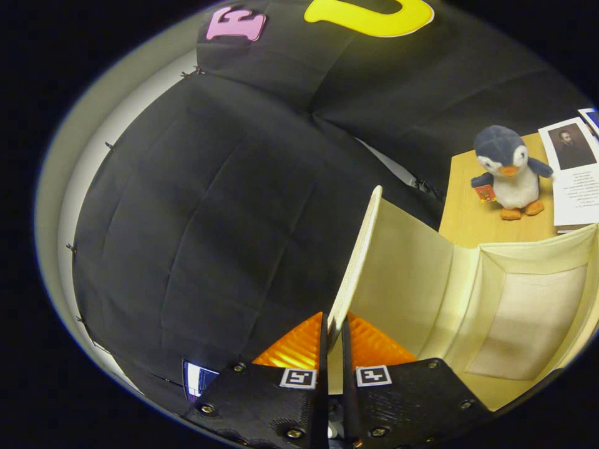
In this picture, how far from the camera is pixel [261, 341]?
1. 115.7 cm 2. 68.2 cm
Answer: 2
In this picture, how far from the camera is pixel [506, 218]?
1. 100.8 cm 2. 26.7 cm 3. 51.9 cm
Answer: 2
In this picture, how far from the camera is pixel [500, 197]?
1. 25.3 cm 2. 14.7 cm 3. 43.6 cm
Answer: 1
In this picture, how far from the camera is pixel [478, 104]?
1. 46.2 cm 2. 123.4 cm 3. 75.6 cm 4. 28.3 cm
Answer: 4
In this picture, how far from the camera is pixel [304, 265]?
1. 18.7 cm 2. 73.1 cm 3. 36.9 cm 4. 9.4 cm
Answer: 2
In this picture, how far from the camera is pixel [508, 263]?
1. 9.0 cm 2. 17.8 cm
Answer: 2
